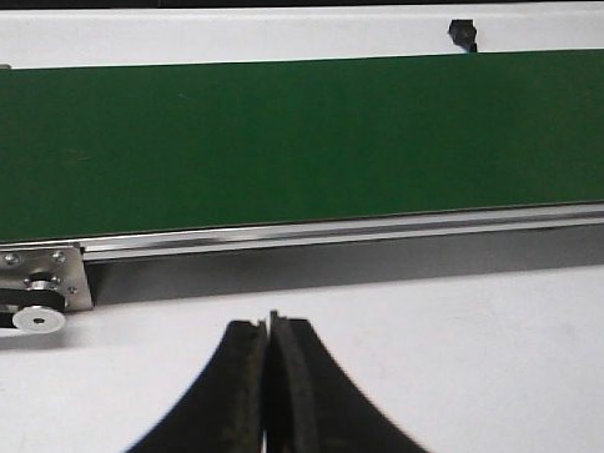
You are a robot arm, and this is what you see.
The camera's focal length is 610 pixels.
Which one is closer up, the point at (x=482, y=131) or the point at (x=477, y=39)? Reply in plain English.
Looks like the point at (x=482, y=131).
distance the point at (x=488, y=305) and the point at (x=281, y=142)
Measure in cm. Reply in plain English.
Roughly 17.6 centimeters in a straight line.
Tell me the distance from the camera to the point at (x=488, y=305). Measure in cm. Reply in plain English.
Looks like 41.9 centimeters.
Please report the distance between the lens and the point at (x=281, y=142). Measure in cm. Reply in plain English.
39.4 centimeters.
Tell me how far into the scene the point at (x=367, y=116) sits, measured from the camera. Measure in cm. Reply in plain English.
Roughly 41.7 centimeters from the viewpoint.
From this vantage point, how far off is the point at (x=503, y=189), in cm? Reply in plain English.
The camera is 38.8 centimeters from the point at (x=503, y=189).
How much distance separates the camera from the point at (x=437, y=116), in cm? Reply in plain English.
Roughly 42.3 centimeters.
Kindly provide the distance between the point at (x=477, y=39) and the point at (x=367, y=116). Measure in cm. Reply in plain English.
~25.2 centimeters
